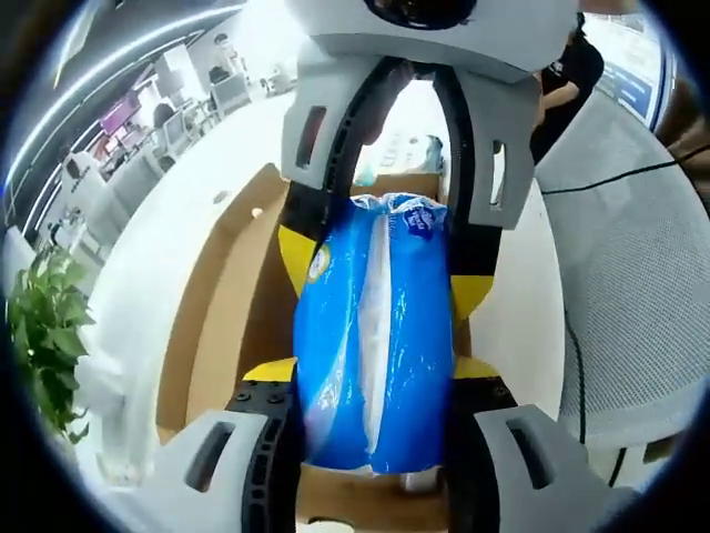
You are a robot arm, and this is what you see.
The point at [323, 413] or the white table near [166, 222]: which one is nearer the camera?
The point at [323, 413].
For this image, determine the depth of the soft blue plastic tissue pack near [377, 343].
7.9 cm.
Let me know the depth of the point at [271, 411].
6.0 cm.
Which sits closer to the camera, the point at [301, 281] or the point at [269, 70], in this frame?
The point at [301, 281].
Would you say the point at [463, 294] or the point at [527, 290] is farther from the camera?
The point at [527, 290].
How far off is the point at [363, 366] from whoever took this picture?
7.5 cm.
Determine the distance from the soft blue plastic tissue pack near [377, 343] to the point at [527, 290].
22.9 cm.
